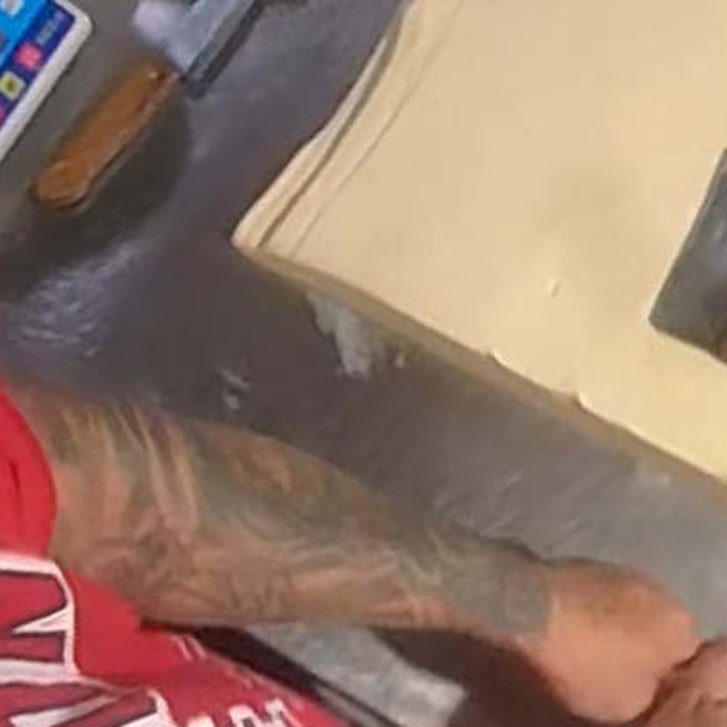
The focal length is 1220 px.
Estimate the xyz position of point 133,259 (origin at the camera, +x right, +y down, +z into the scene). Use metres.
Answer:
(-0.150, -0.068, 0.787)

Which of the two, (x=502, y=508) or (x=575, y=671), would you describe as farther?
(x=502, y=508)

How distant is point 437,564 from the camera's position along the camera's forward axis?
0.570 metres

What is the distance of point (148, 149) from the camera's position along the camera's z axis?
0.804 metres

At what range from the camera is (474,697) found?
0.715 m

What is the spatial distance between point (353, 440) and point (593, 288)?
7.03 inches

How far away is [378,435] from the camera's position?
778mm

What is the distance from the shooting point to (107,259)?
0.789 metres

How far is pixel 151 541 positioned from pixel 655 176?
453mm

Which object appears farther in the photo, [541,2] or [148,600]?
[541,2]

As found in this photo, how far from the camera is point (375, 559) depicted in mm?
544

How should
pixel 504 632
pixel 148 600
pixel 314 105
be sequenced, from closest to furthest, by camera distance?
pixel 148 600, pixel 504 632, pixel 314 105

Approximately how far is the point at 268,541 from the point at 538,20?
471 millimetres

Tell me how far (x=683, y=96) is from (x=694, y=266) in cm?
12.4

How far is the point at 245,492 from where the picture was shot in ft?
1.651

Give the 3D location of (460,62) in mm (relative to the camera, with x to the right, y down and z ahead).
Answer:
(64, -200, 809)

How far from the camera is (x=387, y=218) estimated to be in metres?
0.789

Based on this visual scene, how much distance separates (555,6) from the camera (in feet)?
2.739

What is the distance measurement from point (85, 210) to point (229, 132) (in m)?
0.111

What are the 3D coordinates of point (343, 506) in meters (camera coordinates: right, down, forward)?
(-0.009, 0.063, 0.547)

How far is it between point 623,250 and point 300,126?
0.228 meters

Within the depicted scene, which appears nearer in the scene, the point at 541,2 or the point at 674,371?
the point at 674,371

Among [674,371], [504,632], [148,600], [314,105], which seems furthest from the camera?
[314,105]
